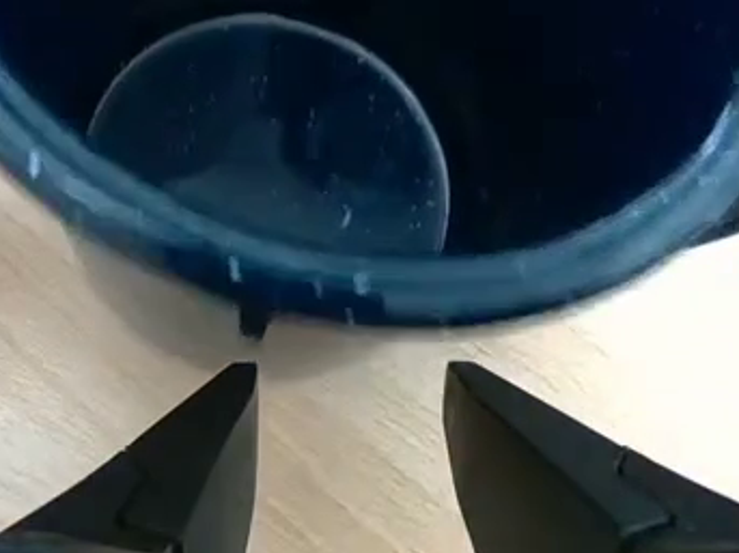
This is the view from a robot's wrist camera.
Prompt: The point at (686, 360) is how far from the camera in metres?
Response: 0.178 m, roughly.

Prompt: What distance separates the point at (658, 476) from the camera in metres?
Response: Looks like 0.073 m.

Prompt: Camera distance of the point at (192, 493) in metres?
Response: Depth: 0.064 m.

Prompt: need distance the point at (391, 222) to the point at (658, 476)
Use metres.
Response: It's about 0.084 m.

Prompt: Report the depth value at the point at (419, 517). Use metres.
Response: About 0.151 m.

Prompt: In terms of distance from the camera, does the point at (57, 480) exceed the point at (686, 351)? Return a boolean.
Response: False

